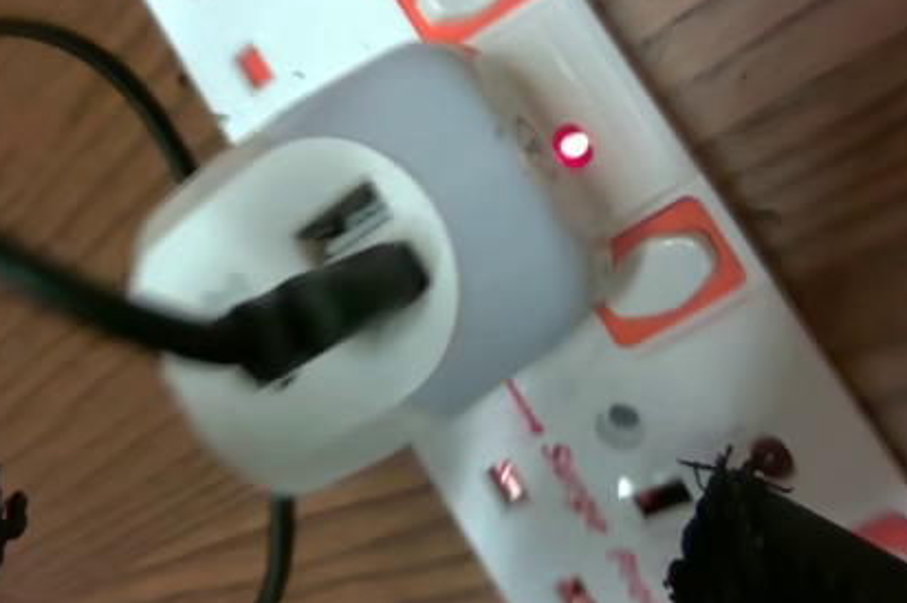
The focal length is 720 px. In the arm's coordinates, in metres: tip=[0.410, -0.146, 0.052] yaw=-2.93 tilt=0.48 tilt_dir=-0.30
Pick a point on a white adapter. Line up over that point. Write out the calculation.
White adapter: at (386, 161)
Where the gripper would land: (371, 480)
Offset right in the image ≈ 0.004 m
Offset up in the image ≈ 0.046 m
Image right, in the arm's axes = (cos(yaw), sin(yaw)) = (cos(-2.93), sin(-2.93)) = (-0.978, -0.210)
Image up, in the arm's axes = (-sin(yaw), cos(yaw)) = (0.210, -0.978)
Move = offset right × image right + offset up × image up = 0.004 × (-0.978, -0.210) + 0.046 × (0.210, -0.978) = (0.006, -0.046) m
New position = tip + move = (0.410, -0.146) + (0.006, -0.046) = (0.416, -0.192) m
Length of the move = √(0.006² + (-0.046)²) = 0.046 m
Lined up to begin with (within 0.02 m)? 0.046 ≥ 0.02, so no
